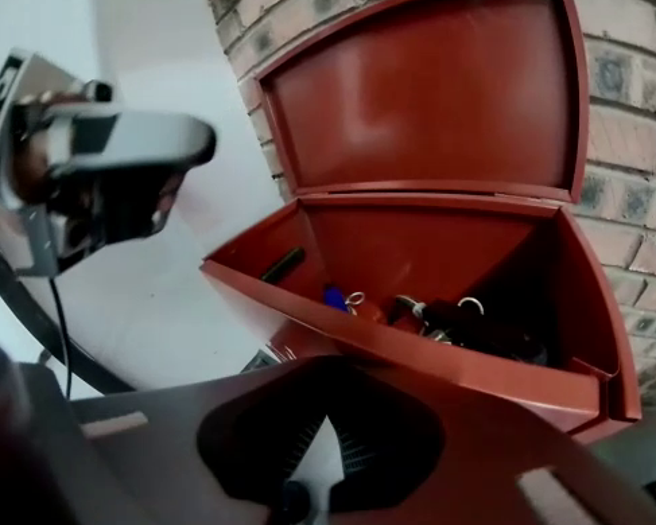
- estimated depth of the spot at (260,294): 14 centimetres
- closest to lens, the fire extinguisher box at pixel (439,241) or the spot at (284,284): The fire extinguisher box at pixel (439,241)
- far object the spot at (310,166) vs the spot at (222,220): The spot at (222,220)
